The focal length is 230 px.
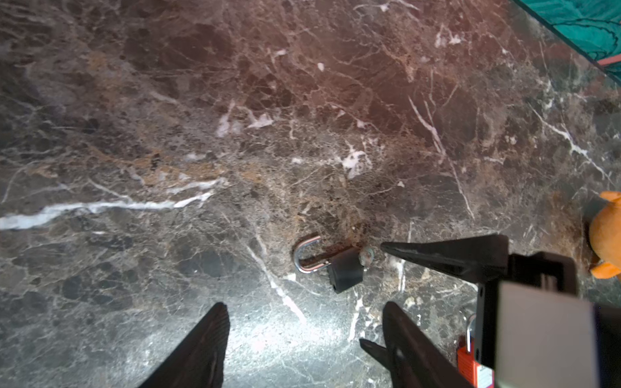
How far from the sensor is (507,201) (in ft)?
1.06

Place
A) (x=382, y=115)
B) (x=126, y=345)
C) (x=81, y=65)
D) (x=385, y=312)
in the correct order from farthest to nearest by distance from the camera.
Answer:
(x=382, y=115) → (x=126, y=345) → (x=81, y=65) → (x=385, y=312)

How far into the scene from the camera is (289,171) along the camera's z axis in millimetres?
191

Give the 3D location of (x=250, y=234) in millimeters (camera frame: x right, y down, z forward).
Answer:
(-48, 30, 181)

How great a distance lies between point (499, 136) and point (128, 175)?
408 mm

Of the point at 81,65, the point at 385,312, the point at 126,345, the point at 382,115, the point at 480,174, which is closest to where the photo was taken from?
the point at 385,312

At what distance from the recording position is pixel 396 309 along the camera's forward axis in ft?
0.29

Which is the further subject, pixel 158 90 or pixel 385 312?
pixel 158 90

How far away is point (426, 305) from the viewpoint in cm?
26.8

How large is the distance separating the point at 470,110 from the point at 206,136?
0.30 meters

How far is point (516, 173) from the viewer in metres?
0.33

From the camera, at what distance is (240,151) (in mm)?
174

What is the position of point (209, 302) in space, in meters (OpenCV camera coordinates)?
(-0.076, 0.076, 0.172)

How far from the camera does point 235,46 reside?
0.548ft

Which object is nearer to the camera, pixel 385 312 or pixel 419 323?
pixel 385 312

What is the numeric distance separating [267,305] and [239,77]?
0.564 ft

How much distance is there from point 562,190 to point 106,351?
59.9 centimetres

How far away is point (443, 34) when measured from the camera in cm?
25.6

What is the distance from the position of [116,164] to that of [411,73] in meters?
0.27

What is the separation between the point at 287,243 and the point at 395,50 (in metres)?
0.21

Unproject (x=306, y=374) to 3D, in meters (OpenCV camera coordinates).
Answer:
(-0.004, 0.151, 0.209)

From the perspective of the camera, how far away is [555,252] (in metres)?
0.38

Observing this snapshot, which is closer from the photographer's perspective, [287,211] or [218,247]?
[218,247]
